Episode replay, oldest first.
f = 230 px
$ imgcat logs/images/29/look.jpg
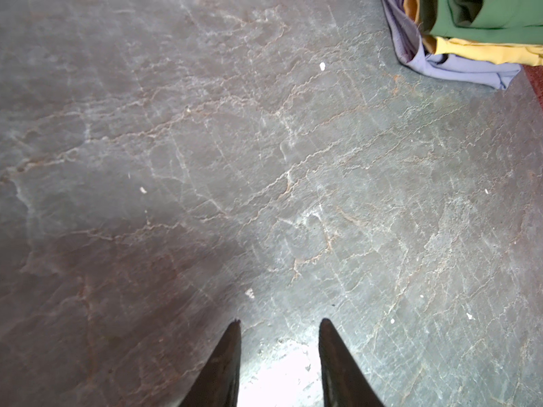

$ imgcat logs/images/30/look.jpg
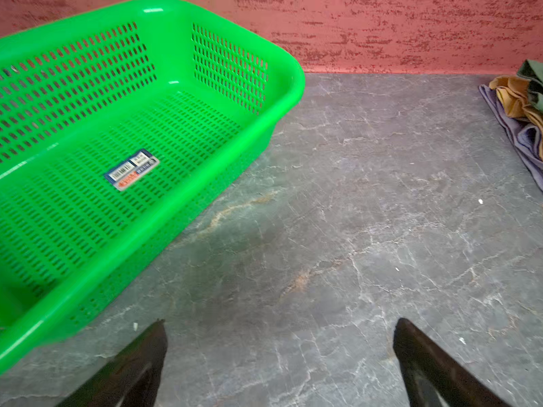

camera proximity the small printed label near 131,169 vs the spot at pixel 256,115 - The small printed label near 131,169
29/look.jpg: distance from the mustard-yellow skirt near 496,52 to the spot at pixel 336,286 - 12.6 inches
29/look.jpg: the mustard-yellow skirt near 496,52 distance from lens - 9.9 inches
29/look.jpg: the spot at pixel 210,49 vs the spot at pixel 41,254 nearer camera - The spot at pixel 41,254
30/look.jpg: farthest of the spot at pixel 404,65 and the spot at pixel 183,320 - The spot at pixel 404,65
